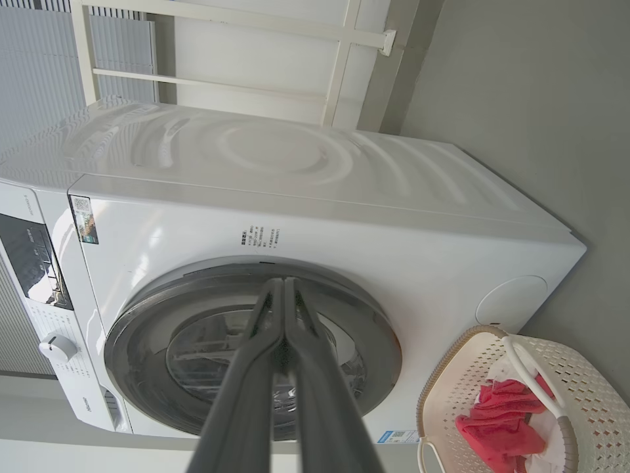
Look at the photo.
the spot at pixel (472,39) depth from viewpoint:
0.849 m
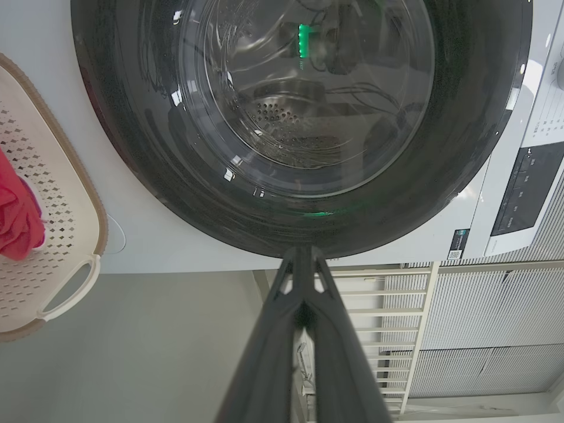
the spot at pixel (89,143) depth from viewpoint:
0.435 m
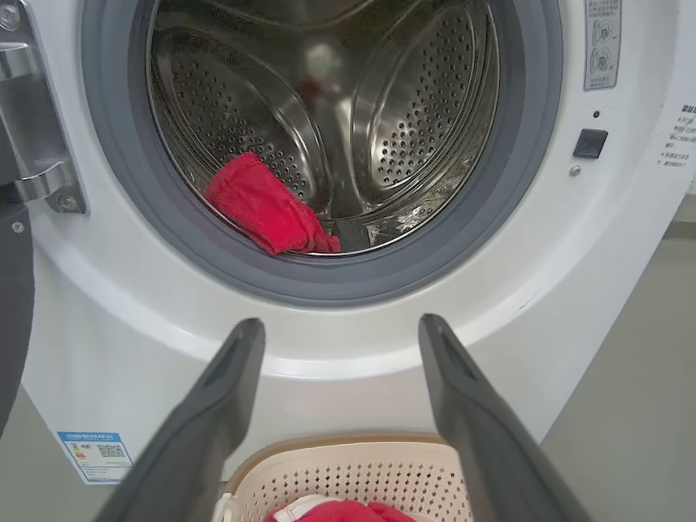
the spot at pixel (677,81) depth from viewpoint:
0.261 m
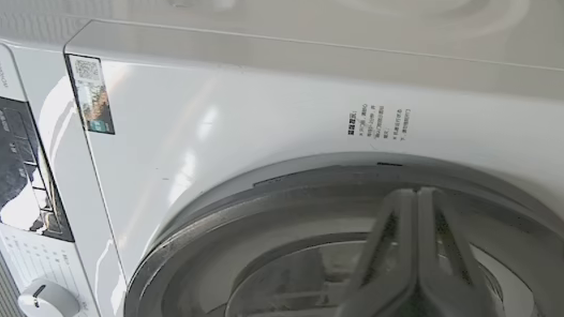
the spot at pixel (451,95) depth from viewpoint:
0.384 m
